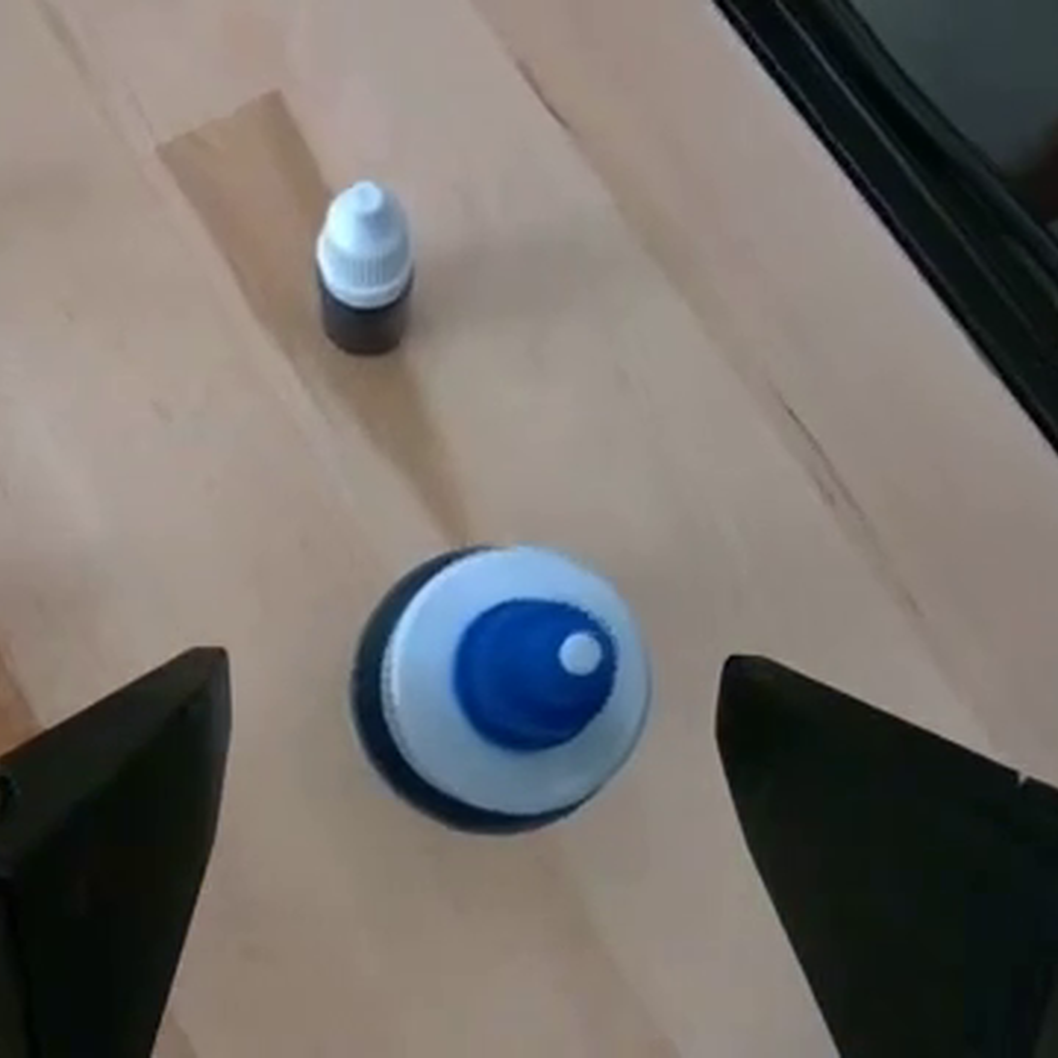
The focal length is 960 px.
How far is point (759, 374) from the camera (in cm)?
20.4
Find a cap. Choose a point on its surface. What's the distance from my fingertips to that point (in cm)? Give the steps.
Where the fingertips would meet: pixel (495, 705), depth: about 11.0 cm
Cap: pixel (362, 245), depth: about 16.3 cm
Forward = object depth - fingertip depth = 16.3 - 11.0 = 5.3 cm
Right of the fingertips: about -1.8 cm
Down from the fingertips: about -6.9 cm
Straight-line distance = sqrt(forward^2 + right^2 + down^2) = sqrt(5.3^2 + (-1.8)^2 + (-6.9)^2) = 8.9 cm
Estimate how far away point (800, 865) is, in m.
0.090
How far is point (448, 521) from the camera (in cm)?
19.5
